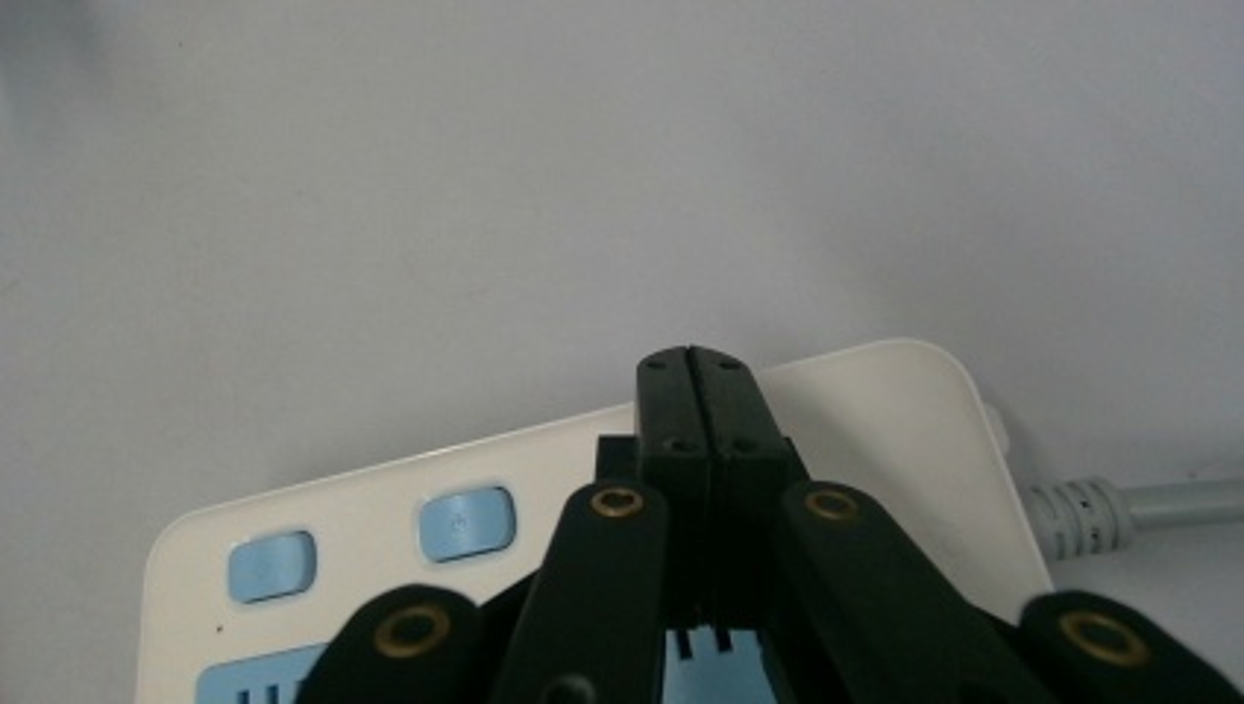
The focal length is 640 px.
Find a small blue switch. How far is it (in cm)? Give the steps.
Pixel: (465, 520)
Opposite edges: (460, 493), (472, 553)
Size in the image = √((472 - 460)² + (553 - 493)²) = 61 px
True size ≈ 1.1 cm
Depth = focal length · true size / size in the image = 640 · 1.1 / 61 = 11.5 cm
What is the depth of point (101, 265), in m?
0.20
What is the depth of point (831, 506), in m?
0.07
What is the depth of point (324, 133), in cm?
19.6
